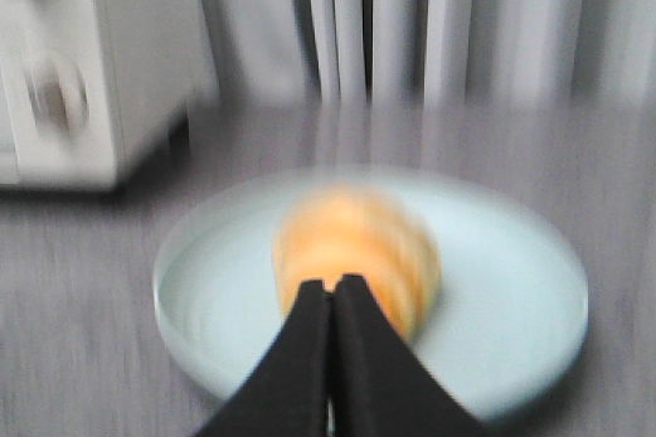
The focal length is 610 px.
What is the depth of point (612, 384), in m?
0.26
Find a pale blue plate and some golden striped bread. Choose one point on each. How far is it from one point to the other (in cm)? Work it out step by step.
Pale blue plate: pixel (504, 331), depth ~ 28.4 cm
Golden striped bread: pixel (345, 231), depth ~ 28.2 cm
Difference across the image ~ 8.6 cm
Depth difference = 28.4 - 28.2 = 0.2 cm
Distance = sqrt(difference across the image**2 + depth difference**2) = sqrt(8.6**2 + 0.2**2) = 8.6 cm
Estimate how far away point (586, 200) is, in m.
0.43
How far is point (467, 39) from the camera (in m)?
0.67
